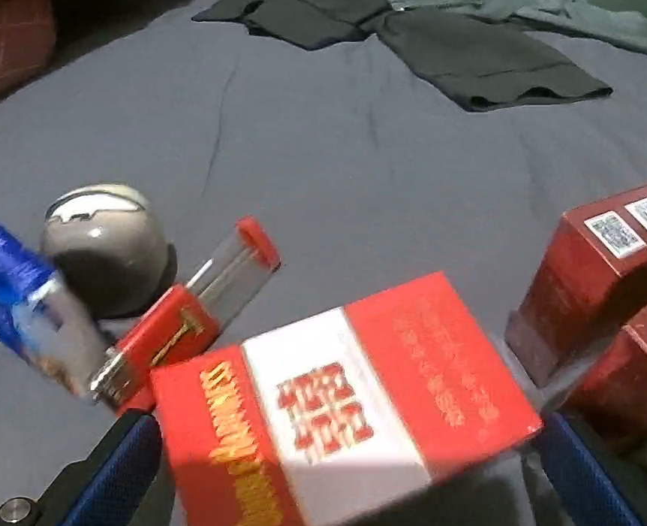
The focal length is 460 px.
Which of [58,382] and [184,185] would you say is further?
[184,185]

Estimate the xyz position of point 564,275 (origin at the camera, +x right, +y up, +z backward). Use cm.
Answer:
(7.1, -0.3, -12.7)

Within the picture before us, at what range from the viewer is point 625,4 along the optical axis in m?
1.33

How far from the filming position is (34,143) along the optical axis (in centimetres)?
26.0

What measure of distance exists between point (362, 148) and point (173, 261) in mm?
111

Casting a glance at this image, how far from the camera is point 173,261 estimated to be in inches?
7.60

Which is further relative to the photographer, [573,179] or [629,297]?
[573,179]

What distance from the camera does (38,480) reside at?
13.2 cm

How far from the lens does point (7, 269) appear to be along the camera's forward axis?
0.413 ft

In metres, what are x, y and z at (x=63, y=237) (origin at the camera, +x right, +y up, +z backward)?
(-0.097, 0.010, -0.157)

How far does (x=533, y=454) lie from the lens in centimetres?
13.3

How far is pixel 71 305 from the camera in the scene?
13.4 centimetres

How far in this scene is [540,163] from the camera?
0.23 meters

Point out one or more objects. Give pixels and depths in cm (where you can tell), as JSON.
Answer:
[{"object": "grey bedsheet", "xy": [344, 141], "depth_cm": 24.2}, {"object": "red-and-white carton", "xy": [344, 412]}, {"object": "red lighter-like case", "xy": [164, 344], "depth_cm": 15.2}, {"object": "blue snack packet", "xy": [7, 291], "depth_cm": 12.7}, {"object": "clear red-capped tube", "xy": [236, 265]}]

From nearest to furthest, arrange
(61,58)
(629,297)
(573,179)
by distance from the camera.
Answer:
(629,297) < (573,179) < (61,58)

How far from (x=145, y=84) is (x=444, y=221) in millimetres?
229

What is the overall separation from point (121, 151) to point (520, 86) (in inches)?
9.74

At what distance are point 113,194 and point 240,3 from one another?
30.3cm
